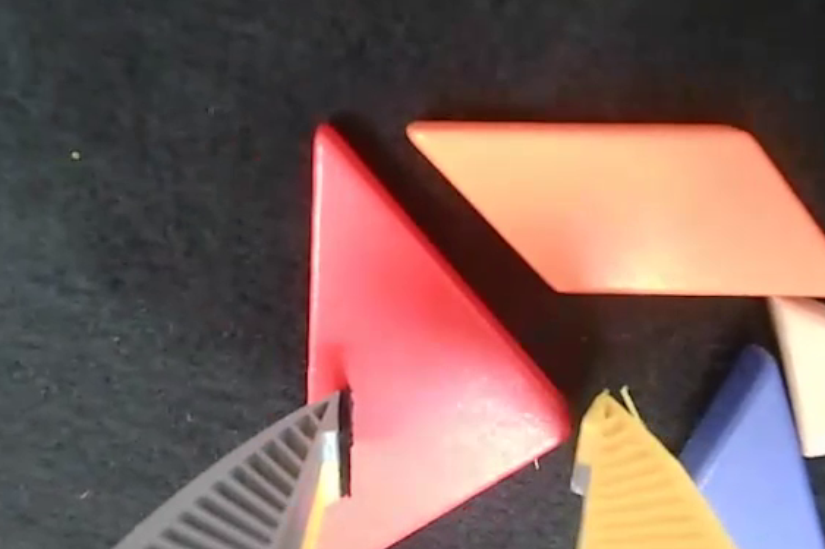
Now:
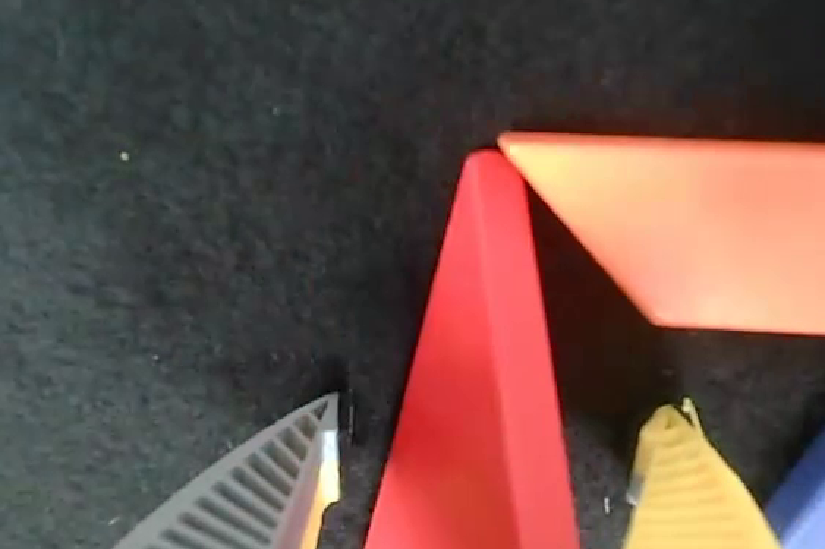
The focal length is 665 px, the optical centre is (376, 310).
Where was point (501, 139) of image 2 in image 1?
[410, 129]
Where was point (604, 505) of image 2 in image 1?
[534, 463]
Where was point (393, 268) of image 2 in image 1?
hidden
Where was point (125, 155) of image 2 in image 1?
[76, 154]
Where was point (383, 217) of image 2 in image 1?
hidden
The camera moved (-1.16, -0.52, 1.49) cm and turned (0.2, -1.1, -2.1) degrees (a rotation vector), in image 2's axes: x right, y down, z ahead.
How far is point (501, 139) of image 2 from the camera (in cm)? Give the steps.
In image 1: (410, 129)
Lens distortion: small
Without the rotation = (410, 129) rotated by (-0.2, 1.1, 2.1) degrees = (429, 133)
Parallax in x = 429 - 501 = -72 px
Pixels from centre = 429 - 376 = 53 px
Depth = (focal length * move right - pixels from centre * move ahead) / parallax = (665 * (-1.16) - 53 * 1.49) / (-72) = (-771.4 - 78.97) / (-72) = -850.37 / (-72) = 11.8 cm
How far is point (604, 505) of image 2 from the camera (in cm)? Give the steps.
In image 1: (534, 463)
Lens distortion: small
Without the rotation = (534, 463) rotated by (-0.2, 1.1, 2.1) degrees = (542, 472)
Parallax in x = 542 - 604 = -62 px
Pixels from centre = 542 - 376 = 166 px
Depth = (focal length * move right - pixels from centre * move ahead) / parallax = (665 * (-1.16) - 166 * 1.49) / (-62) = (-771.4 - 247.34) / (-62) = -1018.74 / (-62) = 16.4 cm
